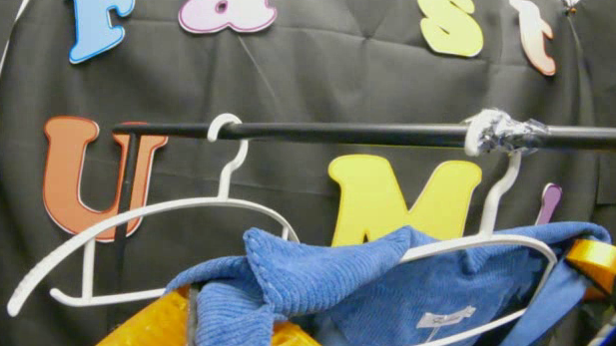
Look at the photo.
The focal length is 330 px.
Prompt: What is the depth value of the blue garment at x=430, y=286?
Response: Roughly 0.175 metres from the viewpoint.

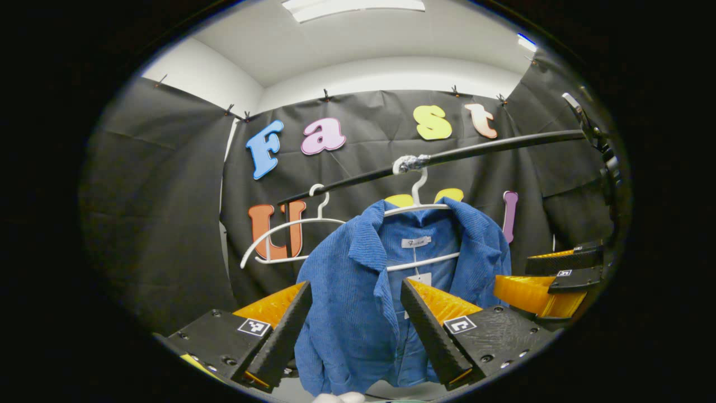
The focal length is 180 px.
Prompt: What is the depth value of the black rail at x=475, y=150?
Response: Roughly 0.191 metres from the viewpoint.

